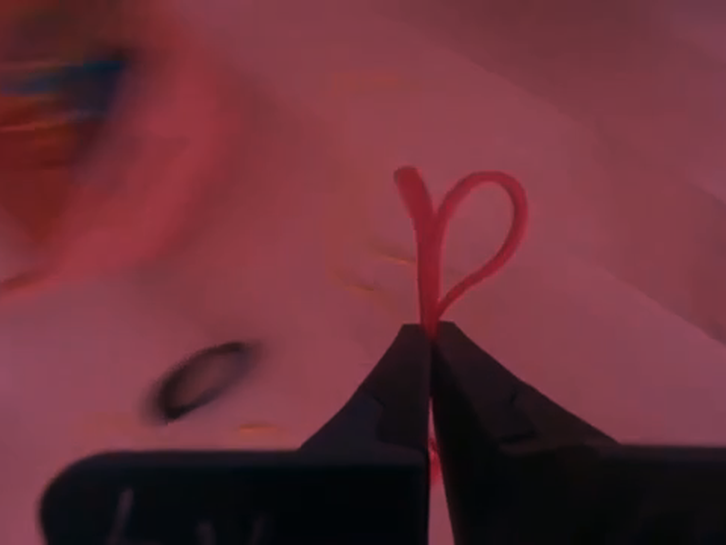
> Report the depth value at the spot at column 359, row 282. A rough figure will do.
Approximately 0.24 m.
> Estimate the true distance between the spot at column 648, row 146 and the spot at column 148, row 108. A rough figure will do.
I'd say 0.20 m.
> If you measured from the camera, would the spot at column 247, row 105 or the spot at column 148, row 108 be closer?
The spot at column 148, row 108 is closer to the camera.
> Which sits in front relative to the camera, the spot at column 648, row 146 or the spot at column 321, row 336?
The spot at column 648, row 146, I think.
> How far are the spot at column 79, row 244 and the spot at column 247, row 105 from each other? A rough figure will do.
That's roughly 0.11 m.
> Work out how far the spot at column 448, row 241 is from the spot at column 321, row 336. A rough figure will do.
~0.08 m
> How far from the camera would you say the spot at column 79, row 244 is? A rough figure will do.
It's 0.21 m away.
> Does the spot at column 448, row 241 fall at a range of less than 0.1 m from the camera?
no
